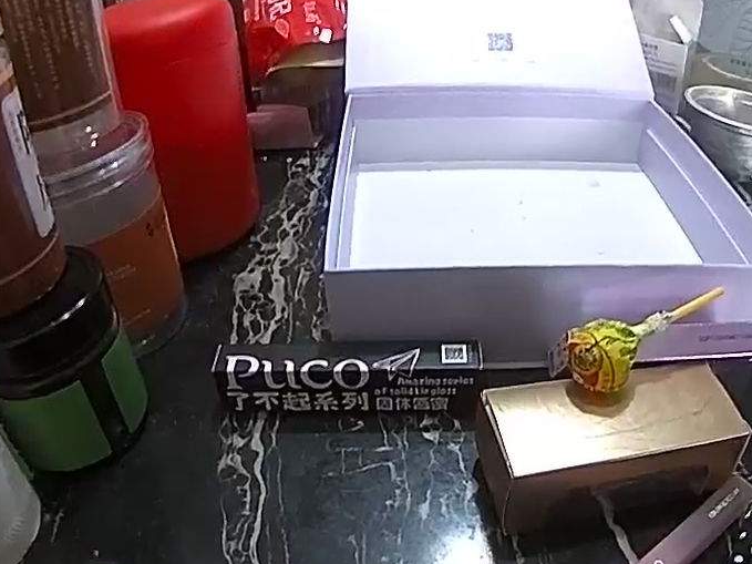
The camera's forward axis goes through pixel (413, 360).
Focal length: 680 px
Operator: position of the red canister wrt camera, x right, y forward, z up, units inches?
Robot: [-4.9, 12.1, 6.6]
